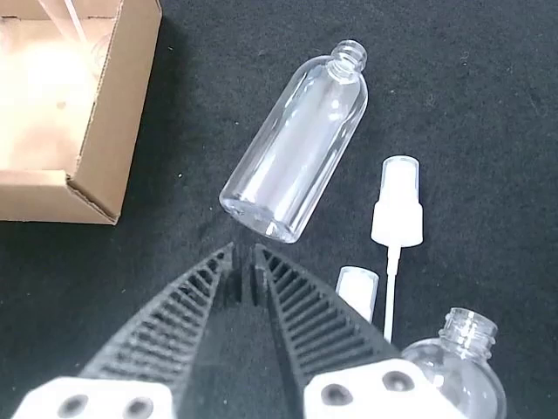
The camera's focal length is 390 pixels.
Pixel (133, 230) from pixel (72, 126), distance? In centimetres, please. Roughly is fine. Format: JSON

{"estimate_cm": 8}

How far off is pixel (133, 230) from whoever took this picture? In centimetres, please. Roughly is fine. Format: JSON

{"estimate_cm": 21}

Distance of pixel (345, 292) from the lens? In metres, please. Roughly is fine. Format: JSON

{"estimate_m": 0.18}

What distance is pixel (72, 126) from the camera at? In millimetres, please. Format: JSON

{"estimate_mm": 237}

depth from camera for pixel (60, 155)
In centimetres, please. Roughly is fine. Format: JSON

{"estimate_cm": 23}

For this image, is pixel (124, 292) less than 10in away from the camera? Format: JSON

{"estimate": true}

